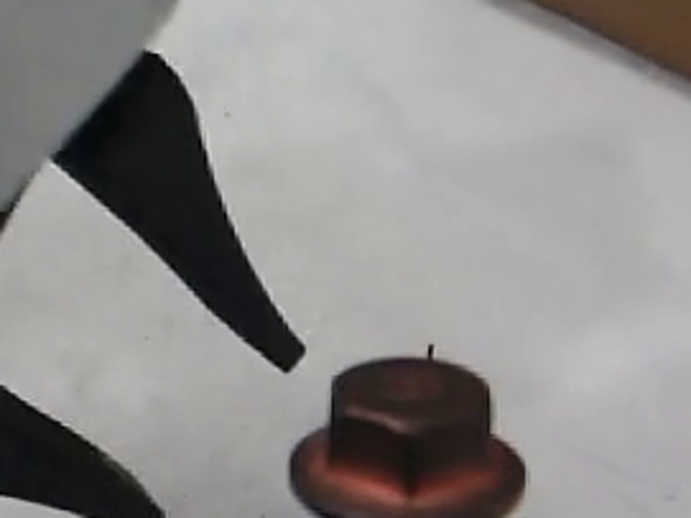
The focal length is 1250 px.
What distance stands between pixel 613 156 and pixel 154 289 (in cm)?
13.6

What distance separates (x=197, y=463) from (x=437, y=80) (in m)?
0.141

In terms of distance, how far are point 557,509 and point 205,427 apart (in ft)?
0.300

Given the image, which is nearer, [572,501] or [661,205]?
[572,501]

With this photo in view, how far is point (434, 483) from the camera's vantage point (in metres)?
0.098

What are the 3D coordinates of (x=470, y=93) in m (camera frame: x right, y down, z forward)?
(0.038, -0.050, 0.377)

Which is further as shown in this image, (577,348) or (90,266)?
(90,266)

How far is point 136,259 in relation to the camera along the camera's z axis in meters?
0.354

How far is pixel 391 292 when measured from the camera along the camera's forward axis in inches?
13.36

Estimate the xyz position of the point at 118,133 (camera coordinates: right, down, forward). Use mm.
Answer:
(-36, -20, 202)

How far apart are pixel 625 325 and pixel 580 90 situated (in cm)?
8.3

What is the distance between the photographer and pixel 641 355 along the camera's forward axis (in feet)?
1.050

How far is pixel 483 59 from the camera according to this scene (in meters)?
0.385

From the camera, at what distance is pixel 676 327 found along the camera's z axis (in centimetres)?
32.3

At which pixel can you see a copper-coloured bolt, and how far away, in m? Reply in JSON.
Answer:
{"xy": [401, 463], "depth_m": 0.098}

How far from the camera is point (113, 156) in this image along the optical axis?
0.666 ft

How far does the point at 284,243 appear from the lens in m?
0.352
